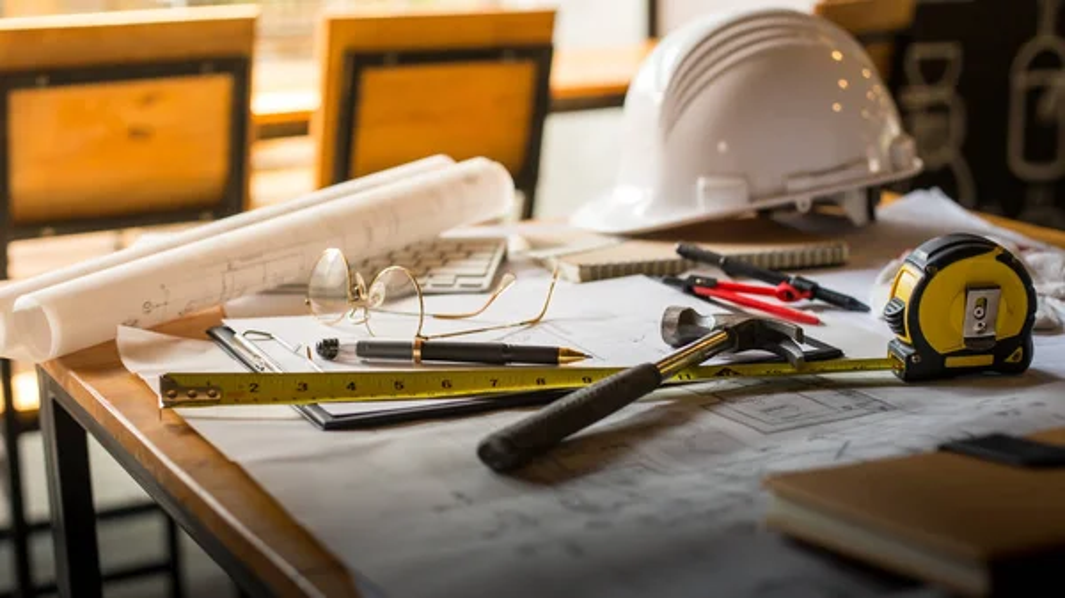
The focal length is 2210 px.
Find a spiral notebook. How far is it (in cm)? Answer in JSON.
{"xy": [709, 236], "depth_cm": 157.1}
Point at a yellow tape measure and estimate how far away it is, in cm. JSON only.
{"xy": [437, 384], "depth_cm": 118.8}
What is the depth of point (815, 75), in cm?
153.2
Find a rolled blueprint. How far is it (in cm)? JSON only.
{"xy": [258, 258], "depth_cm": 137.5}
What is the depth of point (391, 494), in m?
1.068
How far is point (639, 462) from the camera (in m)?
1.106
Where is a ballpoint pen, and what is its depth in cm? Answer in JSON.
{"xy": [449, 350], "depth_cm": 123.7}
